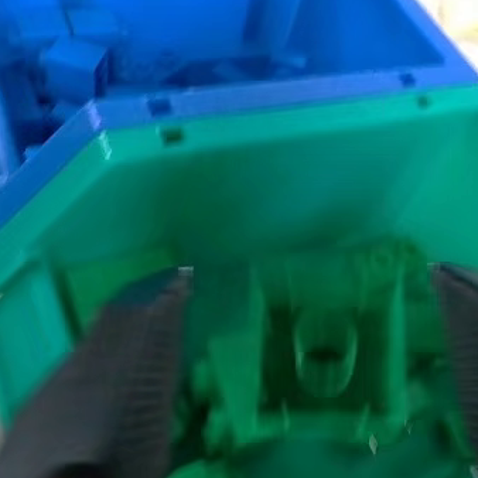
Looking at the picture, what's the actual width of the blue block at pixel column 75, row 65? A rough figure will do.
The breadth of the blue block at pixel column 75, row 65 is about 24mm.

